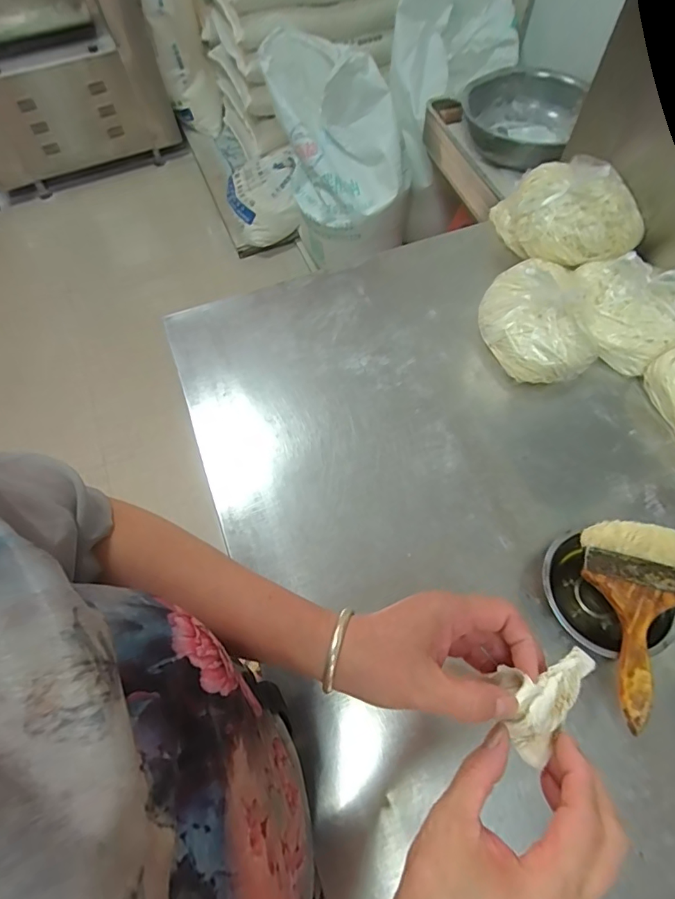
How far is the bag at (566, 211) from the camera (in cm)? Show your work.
Opposite edges: (489, 217), (642, 217)
True size ≈ 24.7 cm
Size in pixels = 642 - 489 = 153 px
Focal length ≈ 470 px
Distance from the camera = focal length · true size / size in pixels = 470 · 24.7 / 153 = 75.9 cm
